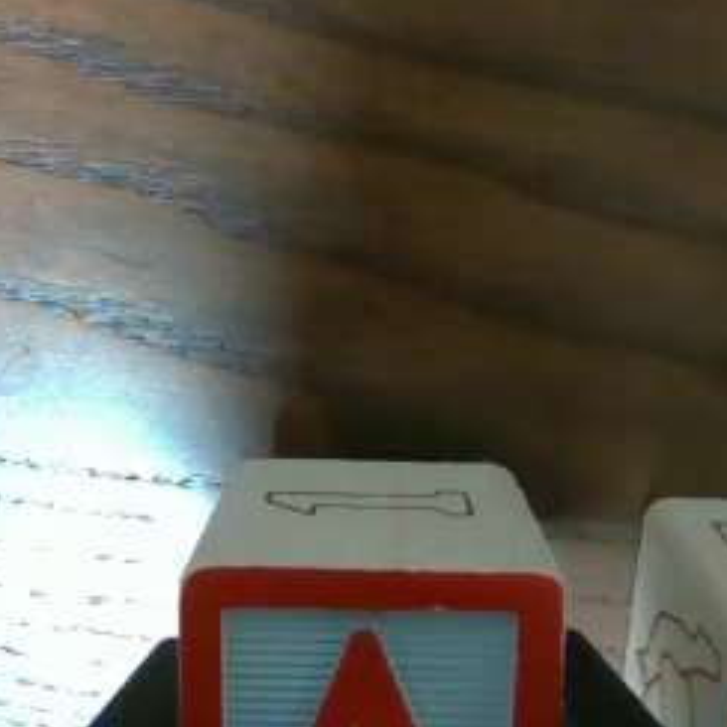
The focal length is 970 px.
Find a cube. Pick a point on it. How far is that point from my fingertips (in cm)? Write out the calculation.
Where the fingertips would meet: at (352, 710), depth ≈ 9.5 cm
Cube: at (373, 582), depth ≈ 7.4 cm
Forward = object depth - fingertip depth = 7.4 - 9.5 = -2.1 cm
Right of the fingertips ≈ 0.2 cm
Down from the fingertips ≈ -1.8 cm
Straight-line distance = √(forward² + right² + down²) = √((-2.1)² + 0.2² + (-1.8)²) = 2.8 cm
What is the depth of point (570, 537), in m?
0.115
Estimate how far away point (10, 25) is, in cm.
10.2
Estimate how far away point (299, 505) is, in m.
0.089
